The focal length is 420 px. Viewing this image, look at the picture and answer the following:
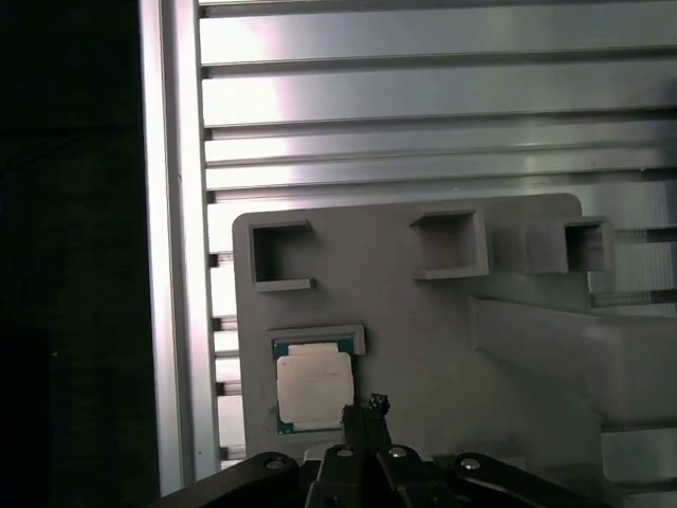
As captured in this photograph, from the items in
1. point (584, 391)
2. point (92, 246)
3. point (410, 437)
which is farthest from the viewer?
point (92, 246)

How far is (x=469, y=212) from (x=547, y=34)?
14.7 cm

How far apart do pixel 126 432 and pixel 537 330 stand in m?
1.180

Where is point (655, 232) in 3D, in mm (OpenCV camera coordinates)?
(207, -18, 270)

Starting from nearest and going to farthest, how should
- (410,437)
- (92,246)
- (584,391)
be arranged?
(584,391) → (410,437) → (92,246)

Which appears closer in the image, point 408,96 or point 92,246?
point 408,96

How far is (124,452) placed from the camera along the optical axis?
107.6cm

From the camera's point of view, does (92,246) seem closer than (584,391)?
No

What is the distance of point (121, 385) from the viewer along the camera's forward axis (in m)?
1.081

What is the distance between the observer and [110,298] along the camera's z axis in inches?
42.92

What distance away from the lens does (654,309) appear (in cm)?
26.7

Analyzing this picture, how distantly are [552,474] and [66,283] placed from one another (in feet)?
3.909

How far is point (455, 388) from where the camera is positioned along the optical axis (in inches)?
10.06

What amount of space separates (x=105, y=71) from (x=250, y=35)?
1.055m

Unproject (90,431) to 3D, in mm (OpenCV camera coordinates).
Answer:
(-641, 446, 1077)

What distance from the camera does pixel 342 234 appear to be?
0.257 metres

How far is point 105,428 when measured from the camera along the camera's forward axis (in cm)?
107.8

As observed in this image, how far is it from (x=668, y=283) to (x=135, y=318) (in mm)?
1114

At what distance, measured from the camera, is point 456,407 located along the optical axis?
0.255 m

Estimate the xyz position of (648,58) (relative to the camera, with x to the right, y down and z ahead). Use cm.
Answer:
(20.5, -13.2, 27.3)

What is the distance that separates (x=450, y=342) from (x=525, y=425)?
0.070 m

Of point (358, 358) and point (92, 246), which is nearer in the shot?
point (358, 358)

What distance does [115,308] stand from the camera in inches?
42.89
